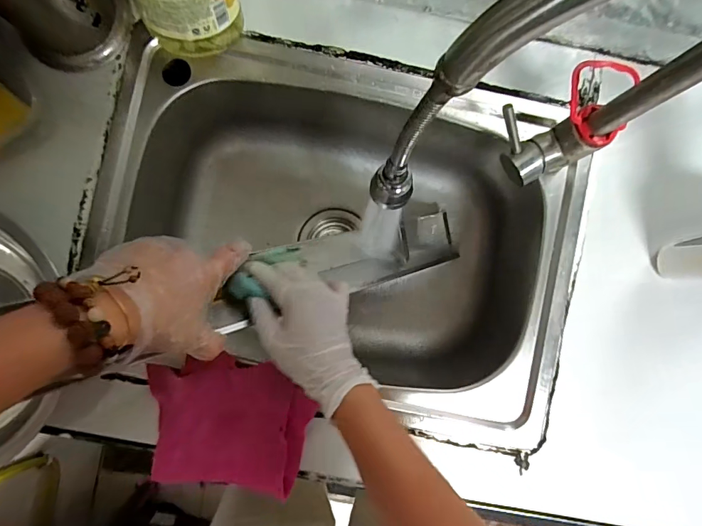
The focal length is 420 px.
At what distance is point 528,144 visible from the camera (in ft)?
1.396

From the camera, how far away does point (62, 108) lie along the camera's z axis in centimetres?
48.6

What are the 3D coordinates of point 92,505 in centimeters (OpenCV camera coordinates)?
(-66.2, 62.3, 106.8)

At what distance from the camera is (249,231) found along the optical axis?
63.3 centimetres

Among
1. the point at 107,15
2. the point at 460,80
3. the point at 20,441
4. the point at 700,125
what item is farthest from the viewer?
the point at 700,125

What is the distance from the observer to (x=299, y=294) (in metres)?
0.394

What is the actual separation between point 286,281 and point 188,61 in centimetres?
27.0

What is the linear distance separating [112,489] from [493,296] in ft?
3.721

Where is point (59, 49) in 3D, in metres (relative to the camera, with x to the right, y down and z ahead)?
(-0.312, -0.229, 0.446)

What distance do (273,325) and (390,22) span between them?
35.0cm

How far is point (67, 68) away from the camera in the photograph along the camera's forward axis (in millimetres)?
475

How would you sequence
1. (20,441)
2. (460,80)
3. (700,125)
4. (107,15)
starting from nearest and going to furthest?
(460,80) < (20,441) < (107,15) < (700,125)

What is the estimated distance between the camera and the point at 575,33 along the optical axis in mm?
463

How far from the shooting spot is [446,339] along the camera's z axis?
58.6cm

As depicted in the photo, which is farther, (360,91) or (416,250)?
(416,250)

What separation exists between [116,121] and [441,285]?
45.7 centimetres

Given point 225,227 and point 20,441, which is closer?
point 20,441

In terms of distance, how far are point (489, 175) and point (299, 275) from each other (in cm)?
32.7

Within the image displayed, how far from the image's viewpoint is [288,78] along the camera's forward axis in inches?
18.30

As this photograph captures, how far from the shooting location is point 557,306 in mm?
469

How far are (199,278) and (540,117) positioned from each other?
1.330 ft

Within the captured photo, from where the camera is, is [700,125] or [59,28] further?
[700,125]

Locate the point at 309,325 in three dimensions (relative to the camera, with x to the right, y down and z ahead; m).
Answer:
(-0.039, 0.058, 0.391)
